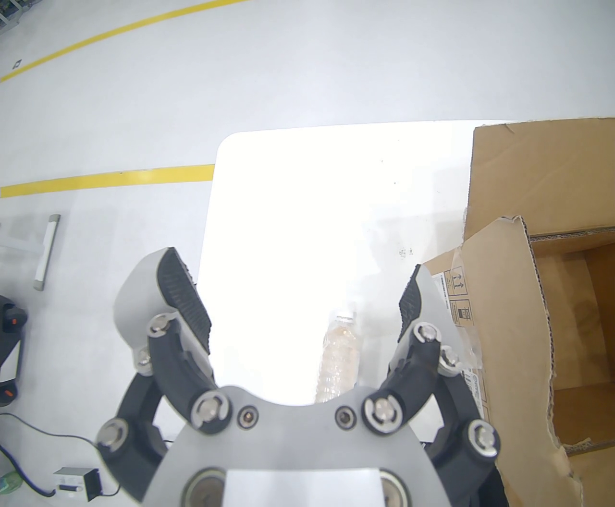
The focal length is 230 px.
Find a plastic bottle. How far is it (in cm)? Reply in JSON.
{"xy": [338, 374], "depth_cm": 36.5}
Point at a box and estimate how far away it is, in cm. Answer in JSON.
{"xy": [522, 271], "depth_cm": 15.8}
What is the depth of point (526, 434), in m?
0.165
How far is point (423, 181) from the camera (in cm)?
45.2
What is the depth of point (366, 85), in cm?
124.3
